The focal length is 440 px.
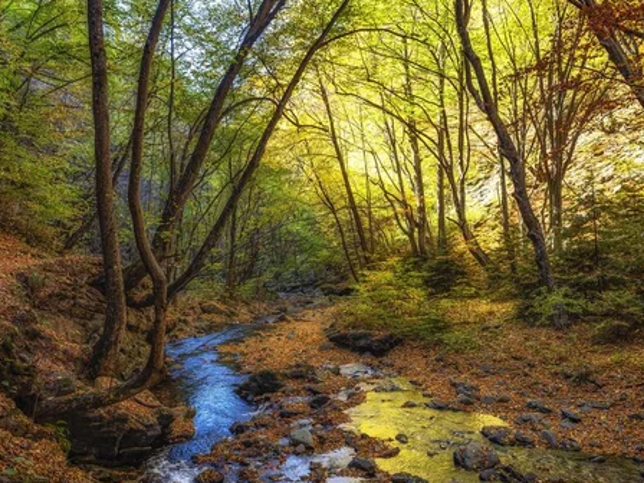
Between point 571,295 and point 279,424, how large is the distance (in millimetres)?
8274

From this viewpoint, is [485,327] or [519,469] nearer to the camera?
[519,469]

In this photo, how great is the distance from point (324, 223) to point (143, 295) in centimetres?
1711

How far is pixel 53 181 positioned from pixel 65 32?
5692 mm

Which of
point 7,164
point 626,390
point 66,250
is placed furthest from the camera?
point 66,250

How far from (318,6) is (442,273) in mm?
10201

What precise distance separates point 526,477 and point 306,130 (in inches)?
670

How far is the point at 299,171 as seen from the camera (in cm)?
2607

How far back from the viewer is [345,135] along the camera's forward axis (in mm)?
23268

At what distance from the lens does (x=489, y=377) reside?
932 centimetres

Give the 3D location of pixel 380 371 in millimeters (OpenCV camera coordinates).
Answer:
(1399, 3152, 10759)

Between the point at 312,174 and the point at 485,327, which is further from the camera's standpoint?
the point at 312,174

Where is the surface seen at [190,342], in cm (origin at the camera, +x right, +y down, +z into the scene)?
(-476, 364, 1559)

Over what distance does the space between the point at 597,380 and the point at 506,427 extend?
102 inches

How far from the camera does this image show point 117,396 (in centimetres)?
569

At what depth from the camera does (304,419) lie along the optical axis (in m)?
7.84

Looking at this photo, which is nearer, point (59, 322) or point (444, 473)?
point (444, 473)

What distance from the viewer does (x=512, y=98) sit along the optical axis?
55.0ft

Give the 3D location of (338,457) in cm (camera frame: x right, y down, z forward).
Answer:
(22, 302, 619)

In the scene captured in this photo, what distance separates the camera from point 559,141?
40.7 ft

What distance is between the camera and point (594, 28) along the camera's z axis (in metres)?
5.45

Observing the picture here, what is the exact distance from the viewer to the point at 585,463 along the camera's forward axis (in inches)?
223

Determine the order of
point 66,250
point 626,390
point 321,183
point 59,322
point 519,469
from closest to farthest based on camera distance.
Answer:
point 519,469 → point 626,390 → point 59,322 → point 66,250 → point 321,183
